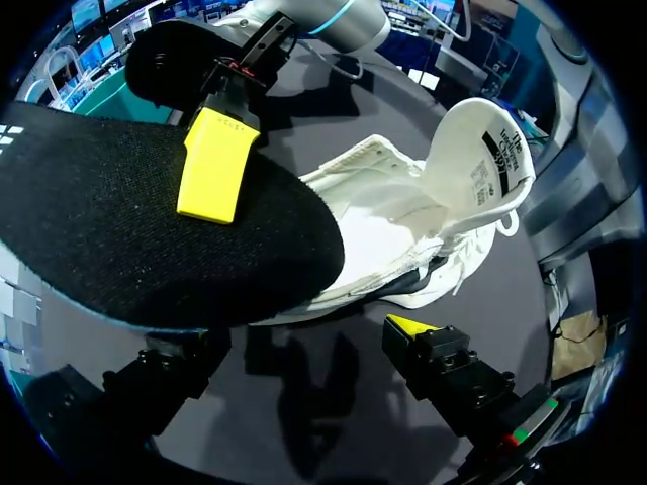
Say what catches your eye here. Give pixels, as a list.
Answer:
- shoe (394, 228)
- insole (131, 232)

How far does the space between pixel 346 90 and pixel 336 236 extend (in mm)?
386

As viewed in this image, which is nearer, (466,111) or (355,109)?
(466,111)

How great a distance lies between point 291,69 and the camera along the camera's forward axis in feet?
1.286

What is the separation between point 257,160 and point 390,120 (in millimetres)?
316

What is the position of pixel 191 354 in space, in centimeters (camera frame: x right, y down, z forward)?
(-4.4, 4.0, 5.8)

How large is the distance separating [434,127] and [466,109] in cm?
33.1

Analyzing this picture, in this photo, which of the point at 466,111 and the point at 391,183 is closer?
the point at 466,111

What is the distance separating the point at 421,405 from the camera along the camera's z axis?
149 mm

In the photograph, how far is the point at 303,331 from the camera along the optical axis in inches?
7.08

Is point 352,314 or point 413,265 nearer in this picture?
point 413,265

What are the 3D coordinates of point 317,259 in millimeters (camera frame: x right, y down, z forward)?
(0, 8, 96)

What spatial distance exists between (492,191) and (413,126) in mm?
301

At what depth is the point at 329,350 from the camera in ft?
0.572

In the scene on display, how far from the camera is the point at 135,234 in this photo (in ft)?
0.146

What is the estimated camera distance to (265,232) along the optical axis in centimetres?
8.1

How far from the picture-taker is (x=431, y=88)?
2.024 meters

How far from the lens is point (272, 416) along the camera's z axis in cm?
14.4
